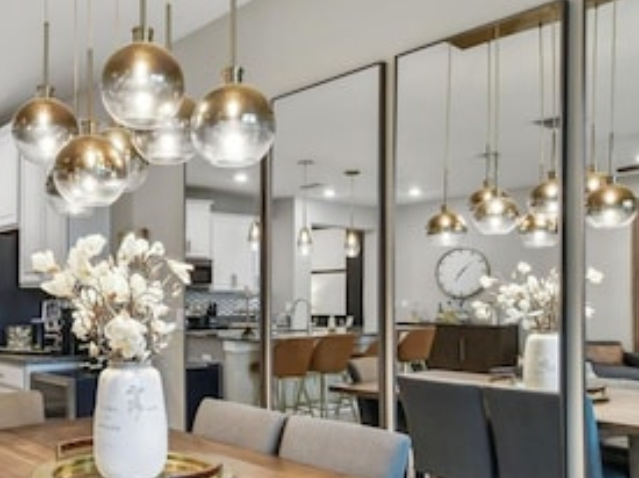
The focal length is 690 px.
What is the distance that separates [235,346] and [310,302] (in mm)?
554

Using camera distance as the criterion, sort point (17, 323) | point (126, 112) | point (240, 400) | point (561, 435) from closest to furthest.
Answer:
point (126, 112), point (561, 435), point (240, 400), point (17, 323)

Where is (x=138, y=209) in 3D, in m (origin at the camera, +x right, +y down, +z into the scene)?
(-1.18, -0.19, 4.37)

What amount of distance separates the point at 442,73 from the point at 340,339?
4.05 ft

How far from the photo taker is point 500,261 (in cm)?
276

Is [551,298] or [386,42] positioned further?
[386,42]

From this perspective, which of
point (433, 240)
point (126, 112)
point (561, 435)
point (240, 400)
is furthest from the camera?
point (240, 400)

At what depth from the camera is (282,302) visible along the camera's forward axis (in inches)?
140

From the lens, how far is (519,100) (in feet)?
8.87

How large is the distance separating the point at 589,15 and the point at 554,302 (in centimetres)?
93

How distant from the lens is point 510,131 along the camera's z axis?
109 inches

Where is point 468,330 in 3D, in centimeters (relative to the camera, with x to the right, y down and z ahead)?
(54, 36, 282)

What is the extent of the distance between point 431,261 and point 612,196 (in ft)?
2.34

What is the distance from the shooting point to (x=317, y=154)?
3.39 m

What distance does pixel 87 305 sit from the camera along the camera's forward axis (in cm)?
172

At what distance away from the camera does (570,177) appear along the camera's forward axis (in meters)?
2.53

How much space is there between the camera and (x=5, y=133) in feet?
16.1

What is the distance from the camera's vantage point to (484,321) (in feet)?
9.13

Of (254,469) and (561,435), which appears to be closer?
(254,469)

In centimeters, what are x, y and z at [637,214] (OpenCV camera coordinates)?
(96, -6, 246)

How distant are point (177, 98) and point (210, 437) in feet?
4.08

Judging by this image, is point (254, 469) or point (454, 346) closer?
point (254, 469)

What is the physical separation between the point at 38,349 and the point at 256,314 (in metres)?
1.90
